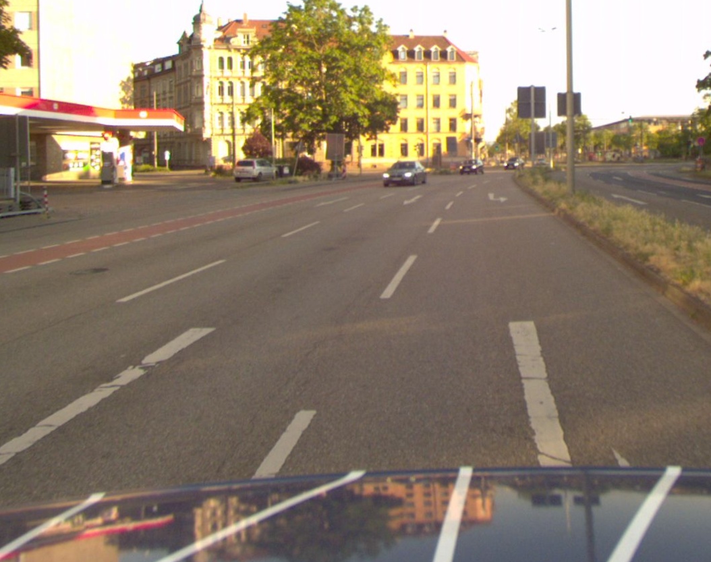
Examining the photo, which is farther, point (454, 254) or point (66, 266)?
point (66, 266)

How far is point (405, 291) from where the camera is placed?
7911 millimetres

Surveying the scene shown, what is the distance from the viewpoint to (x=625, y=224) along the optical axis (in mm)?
10406

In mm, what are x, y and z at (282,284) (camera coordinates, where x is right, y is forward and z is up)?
(-890, 8864, -1)

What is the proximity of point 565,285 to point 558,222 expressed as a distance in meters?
7.08

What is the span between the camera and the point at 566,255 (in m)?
9.67

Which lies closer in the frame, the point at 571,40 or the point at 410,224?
the point at 410,224

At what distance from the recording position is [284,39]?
55.5m

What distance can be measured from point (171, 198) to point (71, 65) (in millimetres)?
28142

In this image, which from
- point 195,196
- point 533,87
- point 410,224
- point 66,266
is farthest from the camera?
point 533,87

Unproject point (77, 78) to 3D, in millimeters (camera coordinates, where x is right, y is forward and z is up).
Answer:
(-21274, 50998, 16120)

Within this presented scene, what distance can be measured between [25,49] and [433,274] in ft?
48.9

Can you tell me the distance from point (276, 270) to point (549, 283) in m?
4.33

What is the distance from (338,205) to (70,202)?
12.0 metres

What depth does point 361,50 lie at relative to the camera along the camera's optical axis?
175ft

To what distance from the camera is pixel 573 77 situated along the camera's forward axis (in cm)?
1681

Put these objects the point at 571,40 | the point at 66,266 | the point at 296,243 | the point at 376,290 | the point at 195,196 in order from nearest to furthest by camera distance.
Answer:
the point at 376,290 < the point at 66,266 < the point at 296,243 < the point at 571,40 < the point at 195,196

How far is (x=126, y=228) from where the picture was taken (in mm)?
18006

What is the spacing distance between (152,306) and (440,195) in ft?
60.5

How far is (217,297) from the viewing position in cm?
831

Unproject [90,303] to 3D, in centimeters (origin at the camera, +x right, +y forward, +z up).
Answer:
(-315, 854, -20)

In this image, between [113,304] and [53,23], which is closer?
[113,304]

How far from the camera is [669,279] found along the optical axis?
21.6 feet
